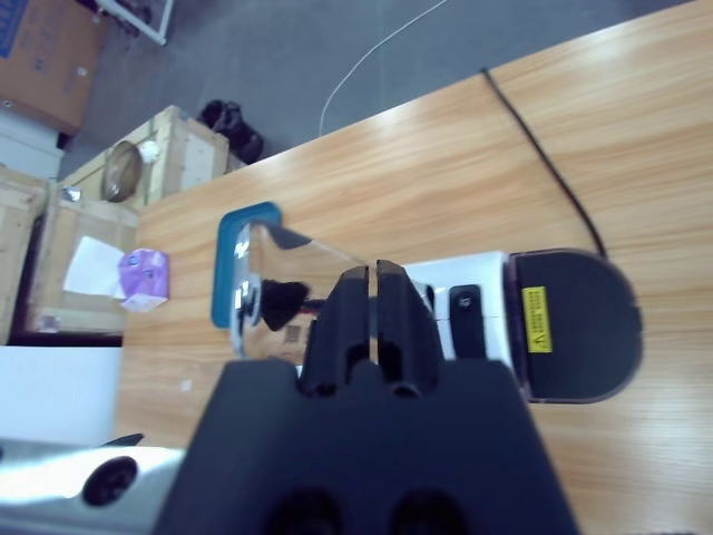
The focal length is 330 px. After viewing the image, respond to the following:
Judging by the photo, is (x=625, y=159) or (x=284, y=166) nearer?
(x=625, y=159)

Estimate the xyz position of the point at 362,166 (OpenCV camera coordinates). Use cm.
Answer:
(-0.5, -18.9, 53.7)

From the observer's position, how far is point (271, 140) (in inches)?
72.18

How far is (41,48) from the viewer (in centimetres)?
327.0

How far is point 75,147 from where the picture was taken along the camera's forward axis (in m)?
3.459

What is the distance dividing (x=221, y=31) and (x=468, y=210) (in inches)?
109.54

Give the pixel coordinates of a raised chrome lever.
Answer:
(267,290)

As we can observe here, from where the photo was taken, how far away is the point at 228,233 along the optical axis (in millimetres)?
674

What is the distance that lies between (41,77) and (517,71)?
4967 millimetres

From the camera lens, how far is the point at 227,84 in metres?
2.162

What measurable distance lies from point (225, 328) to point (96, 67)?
16.218ft

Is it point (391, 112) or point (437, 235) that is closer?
point (437, 235)

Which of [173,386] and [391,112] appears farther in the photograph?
[173,386]

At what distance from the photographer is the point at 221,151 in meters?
1.444

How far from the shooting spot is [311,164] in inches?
23.43

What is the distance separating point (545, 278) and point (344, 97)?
1667 millimetres

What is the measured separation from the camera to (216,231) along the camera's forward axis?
701 millimetres

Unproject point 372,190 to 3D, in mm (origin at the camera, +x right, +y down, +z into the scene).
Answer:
(11, -147, 520)
